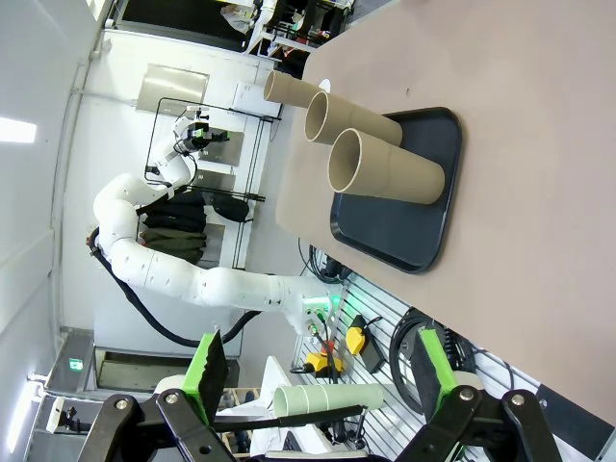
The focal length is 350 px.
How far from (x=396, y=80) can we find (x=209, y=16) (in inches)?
171.92

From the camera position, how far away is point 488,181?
414 millimetres

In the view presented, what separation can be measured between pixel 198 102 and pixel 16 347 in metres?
3.490

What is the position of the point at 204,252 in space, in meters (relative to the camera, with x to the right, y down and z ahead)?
(-1.314, 0.158, 4.240)

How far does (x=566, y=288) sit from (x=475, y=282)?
0.436ft

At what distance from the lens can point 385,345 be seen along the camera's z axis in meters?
0.790

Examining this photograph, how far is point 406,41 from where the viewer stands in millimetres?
591

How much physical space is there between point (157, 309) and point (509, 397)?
455.6 cm

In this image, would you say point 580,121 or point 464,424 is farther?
point 580,121

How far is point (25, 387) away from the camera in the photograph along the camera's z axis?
8.322ft

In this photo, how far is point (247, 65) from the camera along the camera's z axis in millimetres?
4022

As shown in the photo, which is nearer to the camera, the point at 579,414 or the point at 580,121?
the point at 580,121

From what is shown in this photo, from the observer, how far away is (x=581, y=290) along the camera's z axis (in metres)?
0.281

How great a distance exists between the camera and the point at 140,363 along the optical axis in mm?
4395

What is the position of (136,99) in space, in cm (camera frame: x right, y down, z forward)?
(-210.0, -170.7, 363.0)

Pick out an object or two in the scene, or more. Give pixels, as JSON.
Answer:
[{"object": "tray cups", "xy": [352, 120]}]

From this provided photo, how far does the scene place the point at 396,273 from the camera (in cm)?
57.0

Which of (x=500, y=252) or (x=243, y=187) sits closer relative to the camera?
(x=500, y=252)
